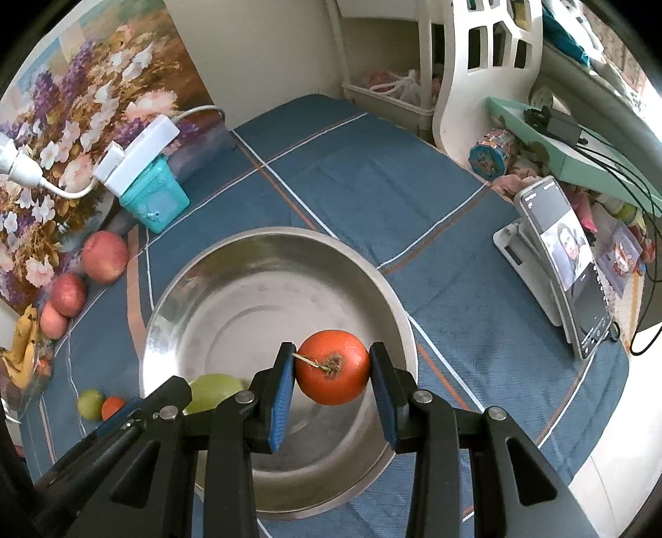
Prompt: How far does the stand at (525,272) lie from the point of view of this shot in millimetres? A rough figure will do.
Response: about 189 millimetres

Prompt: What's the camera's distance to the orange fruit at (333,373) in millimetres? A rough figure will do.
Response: about 100 millimetres

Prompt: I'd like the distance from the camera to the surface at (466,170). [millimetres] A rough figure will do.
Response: about 257 millimetres

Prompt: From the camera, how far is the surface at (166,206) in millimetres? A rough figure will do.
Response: about 281 millimetres

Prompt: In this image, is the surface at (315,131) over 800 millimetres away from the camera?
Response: nope

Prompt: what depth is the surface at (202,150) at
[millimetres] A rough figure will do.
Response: about 323 millimetres

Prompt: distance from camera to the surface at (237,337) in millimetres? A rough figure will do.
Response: about 213 millimetres

